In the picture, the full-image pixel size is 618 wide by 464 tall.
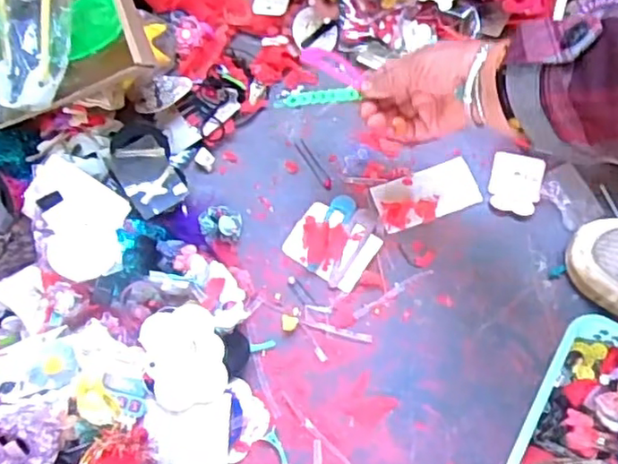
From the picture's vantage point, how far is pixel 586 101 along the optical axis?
38.9cm

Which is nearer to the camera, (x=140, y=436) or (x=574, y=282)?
(x=140, y=436)

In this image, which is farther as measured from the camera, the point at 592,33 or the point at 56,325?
the point at 56,325

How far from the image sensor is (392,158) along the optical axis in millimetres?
650

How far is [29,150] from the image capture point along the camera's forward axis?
0.610 meters

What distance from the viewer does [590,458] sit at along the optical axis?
522 millimetres

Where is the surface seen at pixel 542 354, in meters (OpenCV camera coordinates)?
(0.214, 0.112, 0.579)

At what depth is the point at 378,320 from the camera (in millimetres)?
592

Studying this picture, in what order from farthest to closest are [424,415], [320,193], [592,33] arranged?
1. [320,193]
2. [424,415]
3. [592,33]

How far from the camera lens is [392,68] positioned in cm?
52.3

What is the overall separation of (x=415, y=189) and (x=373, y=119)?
0.387ft

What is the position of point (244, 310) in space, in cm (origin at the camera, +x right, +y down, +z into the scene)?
(-6.0, 7.3, 58.4)

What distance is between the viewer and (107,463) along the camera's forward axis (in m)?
0.486

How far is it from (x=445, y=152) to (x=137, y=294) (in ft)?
1.107

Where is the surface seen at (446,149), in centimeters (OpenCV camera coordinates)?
(14.2, -8.6, 65.2)

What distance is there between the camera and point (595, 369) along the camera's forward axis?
56.5cm

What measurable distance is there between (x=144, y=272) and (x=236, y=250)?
0.294ft

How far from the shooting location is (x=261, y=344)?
0.581 meters

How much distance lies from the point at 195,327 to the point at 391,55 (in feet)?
1.176

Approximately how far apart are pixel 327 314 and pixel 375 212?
0.371 feet

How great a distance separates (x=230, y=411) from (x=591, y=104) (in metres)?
0.369

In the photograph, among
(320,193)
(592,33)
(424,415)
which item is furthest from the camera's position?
(320,193)

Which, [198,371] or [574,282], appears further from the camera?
[574,282]
